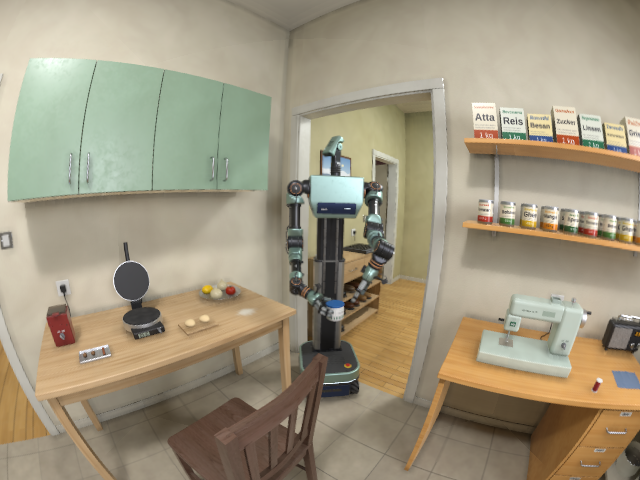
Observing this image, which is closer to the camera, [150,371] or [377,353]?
[150,371]

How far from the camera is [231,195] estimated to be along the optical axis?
1.709m

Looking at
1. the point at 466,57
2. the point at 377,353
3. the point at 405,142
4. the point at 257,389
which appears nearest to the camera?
the point at 466,57

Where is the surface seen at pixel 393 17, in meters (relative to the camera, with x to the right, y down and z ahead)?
(0.506, -1.532, 1.246)

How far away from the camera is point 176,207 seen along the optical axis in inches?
55.13

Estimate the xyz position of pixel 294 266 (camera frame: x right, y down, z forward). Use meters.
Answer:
(-0.136, 0.141, 1.358)

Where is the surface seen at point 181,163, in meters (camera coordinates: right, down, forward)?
(-0.677, -0.374, 1.091)

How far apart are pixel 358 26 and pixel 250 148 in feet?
4.100

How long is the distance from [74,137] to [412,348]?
2882 millimetres

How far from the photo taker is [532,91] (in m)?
0.855

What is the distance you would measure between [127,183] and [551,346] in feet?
6.371

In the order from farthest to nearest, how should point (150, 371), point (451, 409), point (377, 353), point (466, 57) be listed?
point (377, 353), point (451, 409), point (466, 57), point (150, 371)

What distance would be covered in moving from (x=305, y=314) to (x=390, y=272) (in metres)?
2.324

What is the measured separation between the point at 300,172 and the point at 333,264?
2.518 feet

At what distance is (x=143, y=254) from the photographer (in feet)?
4.132

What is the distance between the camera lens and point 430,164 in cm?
389.9

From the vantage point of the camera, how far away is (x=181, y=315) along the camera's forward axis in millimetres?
1167

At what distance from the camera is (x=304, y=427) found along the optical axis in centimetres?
69.3

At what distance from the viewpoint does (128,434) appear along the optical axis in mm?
943

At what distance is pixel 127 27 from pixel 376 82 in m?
1.659

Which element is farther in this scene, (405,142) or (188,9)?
(405,142)

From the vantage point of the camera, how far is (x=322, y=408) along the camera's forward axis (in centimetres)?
149.0

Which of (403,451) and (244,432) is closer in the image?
(244,432)
